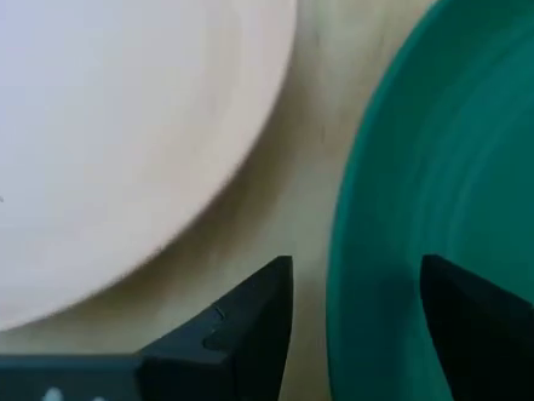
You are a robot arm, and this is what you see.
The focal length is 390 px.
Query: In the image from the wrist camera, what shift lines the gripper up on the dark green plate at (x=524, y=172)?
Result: 57 mm to the right, 24 mm up
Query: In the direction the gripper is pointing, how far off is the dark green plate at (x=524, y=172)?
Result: 27 mm
